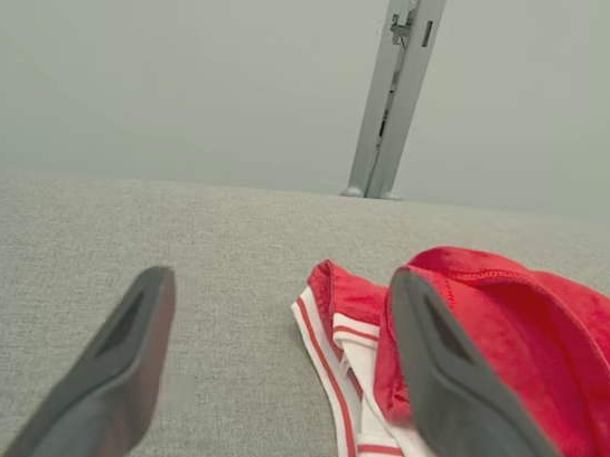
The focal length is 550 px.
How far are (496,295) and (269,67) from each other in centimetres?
60.9

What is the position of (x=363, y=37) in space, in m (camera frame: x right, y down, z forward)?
(0.080, -0.268, 0.787)

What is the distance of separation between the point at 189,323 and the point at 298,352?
0.063 metres

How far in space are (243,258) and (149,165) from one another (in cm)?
50.5

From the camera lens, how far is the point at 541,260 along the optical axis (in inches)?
17.79

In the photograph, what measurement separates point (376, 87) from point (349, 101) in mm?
43

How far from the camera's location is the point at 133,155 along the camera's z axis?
816 millimetres

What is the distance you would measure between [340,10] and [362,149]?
0.205 meters

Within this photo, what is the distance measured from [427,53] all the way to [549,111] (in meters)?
0.220

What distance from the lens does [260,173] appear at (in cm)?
85.7

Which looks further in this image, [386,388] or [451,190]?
[451,190]

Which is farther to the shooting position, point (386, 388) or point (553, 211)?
point (553, 211)

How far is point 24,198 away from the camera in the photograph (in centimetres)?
40.7

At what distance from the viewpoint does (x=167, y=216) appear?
0.412m

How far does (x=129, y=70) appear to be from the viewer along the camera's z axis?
75.9cm

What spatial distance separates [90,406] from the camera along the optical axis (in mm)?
70

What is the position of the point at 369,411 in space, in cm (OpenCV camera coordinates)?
(2.9, 8.2, 24.4)

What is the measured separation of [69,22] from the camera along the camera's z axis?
0.719m

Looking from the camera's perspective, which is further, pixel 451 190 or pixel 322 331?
pixel 451 190

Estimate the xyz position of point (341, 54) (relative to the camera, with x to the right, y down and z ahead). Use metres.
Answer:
(0.051, -0.248, 0.795)

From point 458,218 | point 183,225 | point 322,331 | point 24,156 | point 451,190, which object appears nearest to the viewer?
point 322,331

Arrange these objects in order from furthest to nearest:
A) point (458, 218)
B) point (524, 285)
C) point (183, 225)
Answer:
point (458, 218)
point (183, 225)
point (524, 285)

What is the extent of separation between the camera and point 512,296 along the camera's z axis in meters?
0.251
